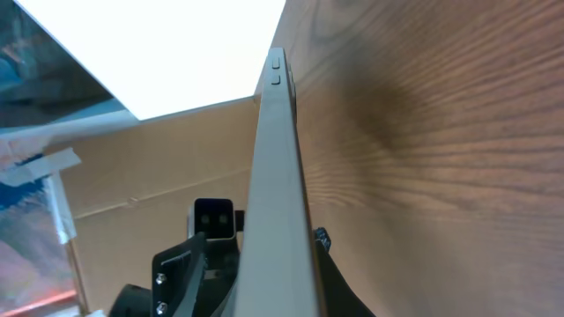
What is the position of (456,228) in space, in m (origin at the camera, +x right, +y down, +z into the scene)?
(0.154, 0.062, 0.247)

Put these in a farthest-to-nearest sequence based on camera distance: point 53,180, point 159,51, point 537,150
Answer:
point 53,180 > point 159,51 > point 537,150

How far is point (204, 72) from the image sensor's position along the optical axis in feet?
2.233

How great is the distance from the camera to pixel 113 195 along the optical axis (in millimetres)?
773

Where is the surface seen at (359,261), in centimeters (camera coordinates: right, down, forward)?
(12.9, 17.0, 46.2)

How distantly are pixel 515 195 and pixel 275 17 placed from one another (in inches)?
18.32

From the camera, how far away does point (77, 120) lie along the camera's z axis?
2.528 ft

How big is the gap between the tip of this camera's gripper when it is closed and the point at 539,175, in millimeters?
179

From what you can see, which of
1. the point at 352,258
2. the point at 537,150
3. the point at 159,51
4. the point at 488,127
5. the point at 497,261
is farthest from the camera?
the point at 159,51

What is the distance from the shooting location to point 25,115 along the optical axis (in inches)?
29.16

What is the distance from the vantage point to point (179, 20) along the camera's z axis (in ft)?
1.552

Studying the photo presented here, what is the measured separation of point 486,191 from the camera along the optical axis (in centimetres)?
21.1

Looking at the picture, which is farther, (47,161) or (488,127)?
(47,161)

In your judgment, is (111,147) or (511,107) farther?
(111,147)

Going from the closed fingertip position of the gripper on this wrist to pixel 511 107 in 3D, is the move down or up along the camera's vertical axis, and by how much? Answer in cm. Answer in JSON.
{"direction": "up", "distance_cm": 6.6}

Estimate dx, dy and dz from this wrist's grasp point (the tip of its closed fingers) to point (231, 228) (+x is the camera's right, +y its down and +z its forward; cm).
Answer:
(-4.8, 3.6, 18.9)

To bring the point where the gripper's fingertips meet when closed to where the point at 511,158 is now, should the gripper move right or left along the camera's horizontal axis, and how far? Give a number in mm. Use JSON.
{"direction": "right", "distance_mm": 153}

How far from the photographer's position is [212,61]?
634mm

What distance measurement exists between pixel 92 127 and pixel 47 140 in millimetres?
111

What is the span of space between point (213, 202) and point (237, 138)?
2.003 feet

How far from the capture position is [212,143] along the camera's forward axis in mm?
862

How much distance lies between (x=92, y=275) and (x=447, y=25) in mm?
907

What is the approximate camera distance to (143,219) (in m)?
0.786

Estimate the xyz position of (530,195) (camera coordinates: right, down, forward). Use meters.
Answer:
(0.161, 0.025, 0.181)

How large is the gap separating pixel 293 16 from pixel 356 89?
205 millimetres

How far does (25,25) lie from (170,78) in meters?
0.262

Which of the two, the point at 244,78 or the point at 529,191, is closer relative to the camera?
the point at 529,191
